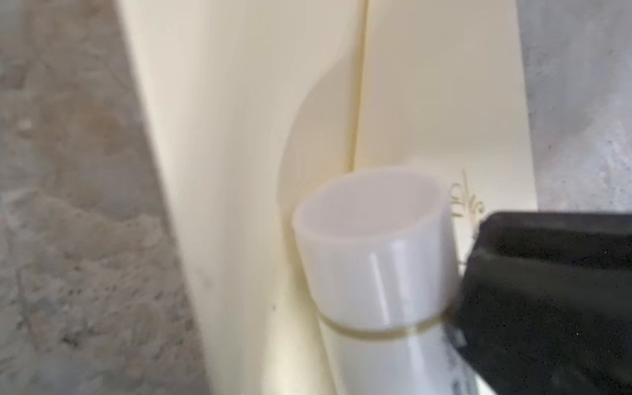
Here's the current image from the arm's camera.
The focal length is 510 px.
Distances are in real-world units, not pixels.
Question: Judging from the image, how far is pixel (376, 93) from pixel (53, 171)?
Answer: 5.9cm

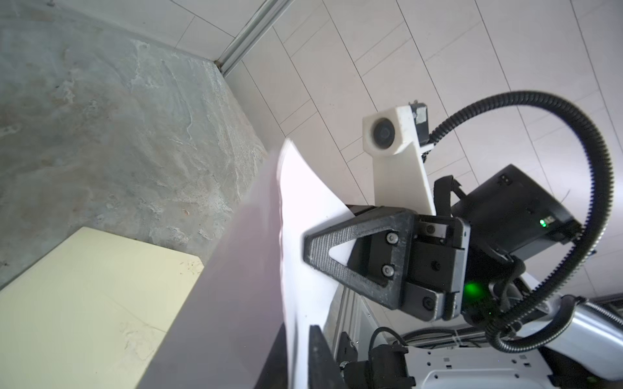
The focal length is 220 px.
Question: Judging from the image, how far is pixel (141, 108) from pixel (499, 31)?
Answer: 72.2cm

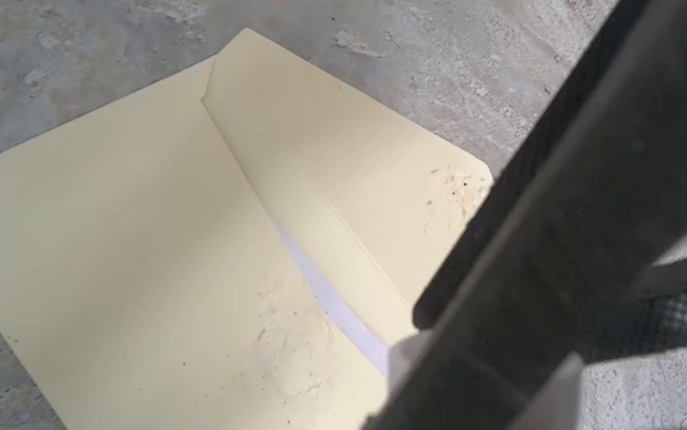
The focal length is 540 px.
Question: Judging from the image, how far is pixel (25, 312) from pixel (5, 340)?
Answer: 0.9cm

